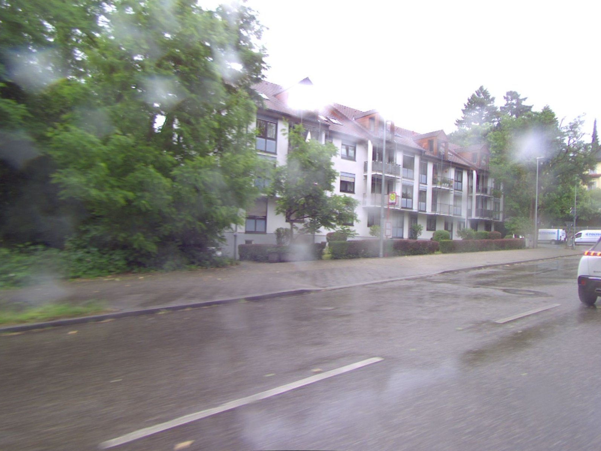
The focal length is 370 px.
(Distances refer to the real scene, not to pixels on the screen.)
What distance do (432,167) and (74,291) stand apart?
40711mm

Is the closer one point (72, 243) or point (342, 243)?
point (72, 243)

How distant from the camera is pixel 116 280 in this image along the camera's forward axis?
335 inches

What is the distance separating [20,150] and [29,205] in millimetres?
1874

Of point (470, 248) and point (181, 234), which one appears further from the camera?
point (470, 248)

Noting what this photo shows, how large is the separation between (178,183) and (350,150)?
22875 mm

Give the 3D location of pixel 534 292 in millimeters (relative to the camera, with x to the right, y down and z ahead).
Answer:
(5554, 1541, 8810)

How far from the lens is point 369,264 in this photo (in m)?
14.5

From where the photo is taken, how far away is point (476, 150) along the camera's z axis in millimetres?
44510

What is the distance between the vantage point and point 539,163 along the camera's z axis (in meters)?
40.3

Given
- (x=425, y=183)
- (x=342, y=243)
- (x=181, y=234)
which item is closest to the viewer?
(x=181, y=234)

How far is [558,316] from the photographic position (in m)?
7.63

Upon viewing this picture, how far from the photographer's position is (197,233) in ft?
45.2

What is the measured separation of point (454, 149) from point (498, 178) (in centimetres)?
634

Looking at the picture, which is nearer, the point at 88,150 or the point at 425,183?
the point at 88,150

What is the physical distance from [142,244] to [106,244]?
1.12 metres

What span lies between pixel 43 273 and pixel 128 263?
2292 millimetres

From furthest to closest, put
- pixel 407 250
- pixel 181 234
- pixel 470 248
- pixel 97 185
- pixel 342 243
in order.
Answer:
pixel 470 248 > pixel 407 250 > pixel 342 243 > pixel 181 234 > pixel 97 185

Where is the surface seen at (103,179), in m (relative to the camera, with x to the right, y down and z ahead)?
(-5.34, -1.21, 10.00)

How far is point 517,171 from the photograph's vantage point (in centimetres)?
4378

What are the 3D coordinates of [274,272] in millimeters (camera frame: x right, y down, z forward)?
(-789, 1337, 10922)

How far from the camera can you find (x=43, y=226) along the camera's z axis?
13.1 m

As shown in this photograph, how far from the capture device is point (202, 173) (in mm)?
11399
